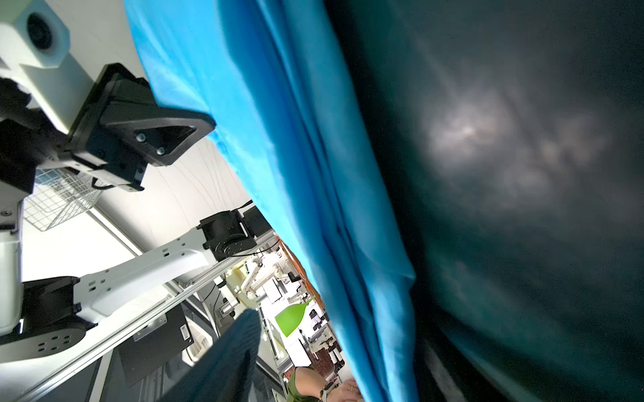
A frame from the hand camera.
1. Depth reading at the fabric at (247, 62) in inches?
2.1 inches
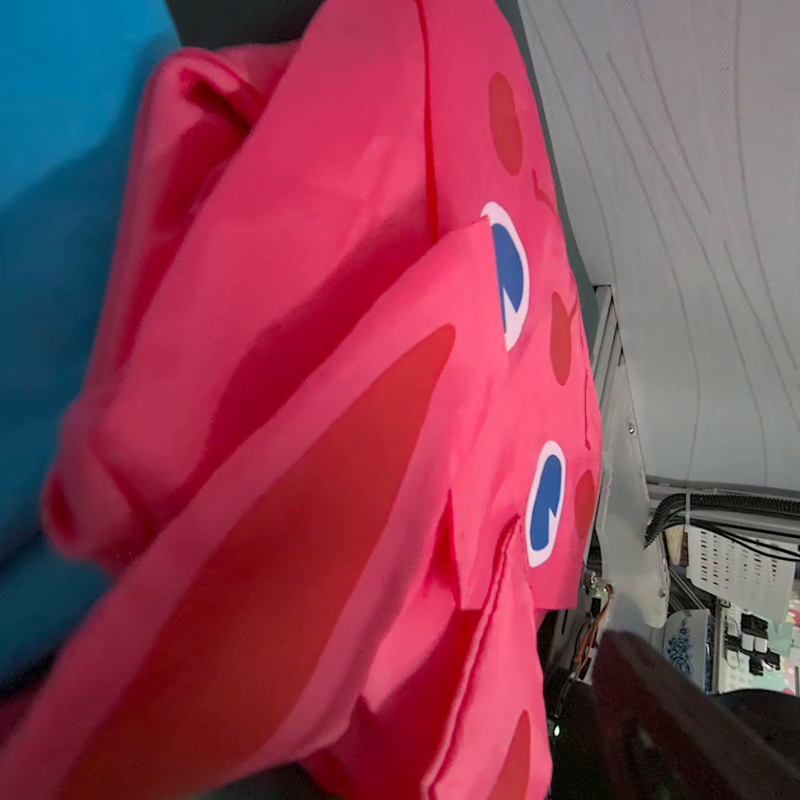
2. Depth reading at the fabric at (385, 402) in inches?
4.1 inches
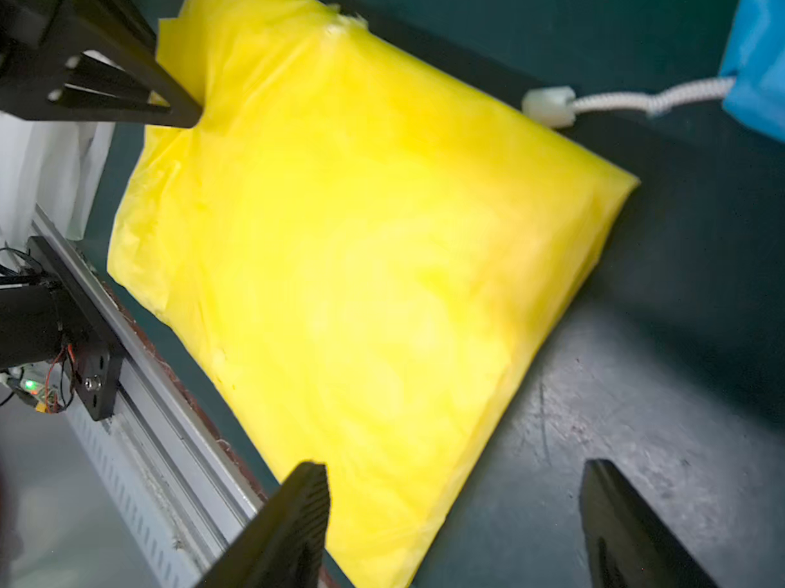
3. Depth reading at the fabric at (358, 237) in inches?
6.7 inches
